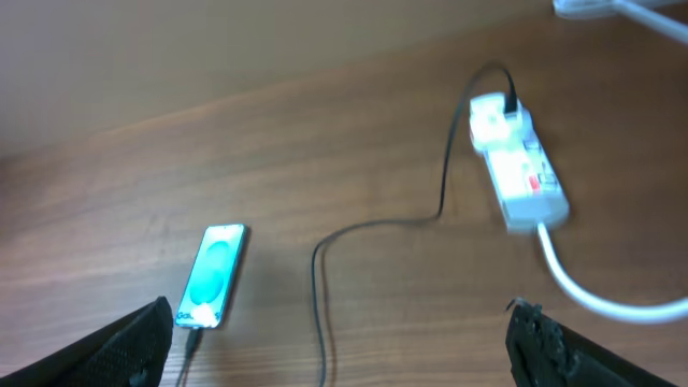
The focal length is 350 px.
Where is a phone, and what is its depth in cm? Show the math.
Position in the image: (218, 256)
Opposite edges: (196, 327), (230, 225)
Apparent size = sqrt((230 - 196)**2 + (327 - 225)**2) = 108 px
Actual size ~ 14.3 cm
Distance = focal length * actual size / apparent size = 350 * 14.3 / 108 = 46.3 cm
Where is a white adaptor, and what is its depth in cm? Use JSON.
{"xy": [533, 203], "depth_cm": 38.6}
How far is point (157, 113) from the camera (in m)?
0.771
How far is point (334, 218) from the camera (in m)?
0.478
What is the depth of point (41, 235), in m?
0.636
